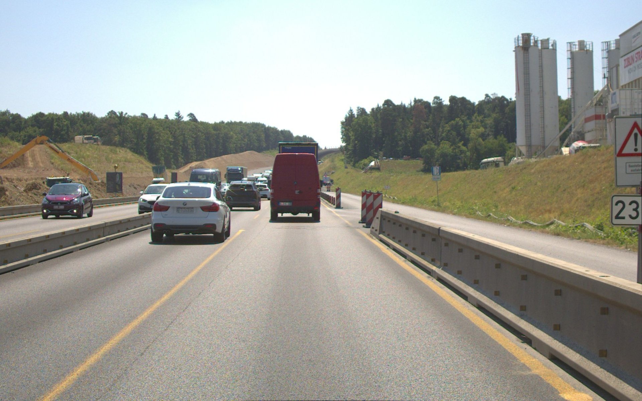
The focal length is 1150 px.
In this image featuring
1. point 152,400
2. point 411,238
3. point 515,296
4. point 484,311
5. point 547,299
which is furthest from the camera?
point 411,238

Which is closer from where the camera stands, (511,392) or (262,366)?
(511,392)

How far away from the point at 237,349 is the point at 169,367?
1107 millimetres

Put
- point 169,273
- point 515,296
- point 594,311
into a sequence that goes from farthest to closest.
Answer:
point 169,273 → point 515,296 → point 594,311

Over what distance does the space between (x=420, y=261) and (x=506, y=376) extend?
12740 mm

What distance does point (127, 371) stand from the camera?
29.8 feet

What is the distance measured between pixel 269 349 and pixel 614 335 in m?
3.26

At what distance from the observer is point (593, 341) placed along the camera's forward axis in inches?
348

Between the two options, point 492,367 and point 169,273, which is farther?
point 169,273

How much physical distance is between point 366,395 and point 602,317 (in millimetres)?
1969

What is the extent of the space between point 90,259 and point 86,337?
11.0m

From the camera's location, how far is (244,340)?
35.8 feet

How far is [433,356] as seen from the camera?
9961 mm

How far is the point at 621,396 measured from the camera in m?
7.73

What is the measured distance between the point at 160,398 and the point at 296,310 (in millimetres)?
5519

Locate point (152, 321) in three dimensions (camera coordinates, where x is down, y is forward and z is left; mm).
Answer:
(1348, 12449, 1801)

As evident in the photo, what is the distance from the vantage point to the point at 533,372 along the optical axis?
9.27 m

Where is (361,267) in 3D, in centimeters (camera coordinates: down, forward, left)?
(125, 2035, -77)

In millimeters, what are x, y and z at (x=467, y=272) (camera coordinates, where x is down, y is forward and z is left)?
(1024, 15557, -2018)

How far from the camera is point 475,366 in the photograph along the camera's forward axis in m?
9.45

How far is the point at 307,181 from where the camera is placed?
43.5m

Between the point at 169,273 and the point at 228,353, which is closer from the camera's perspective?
the point at 228,353

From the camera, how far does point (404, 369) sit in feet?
30.5
